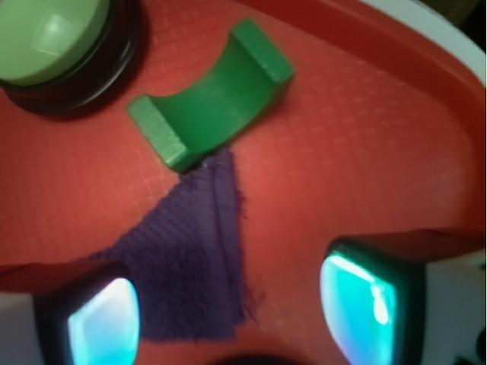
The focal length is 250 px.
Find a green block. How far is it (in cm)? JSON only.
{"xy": [216, 95], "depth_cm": 10.9}
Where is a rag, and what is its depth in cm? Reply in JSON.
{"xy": [194, 261], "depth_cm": 10.4}
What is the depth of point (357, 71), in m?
0.119
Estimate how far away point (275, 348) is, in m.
0.115
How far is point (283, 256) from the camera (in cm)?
11.6
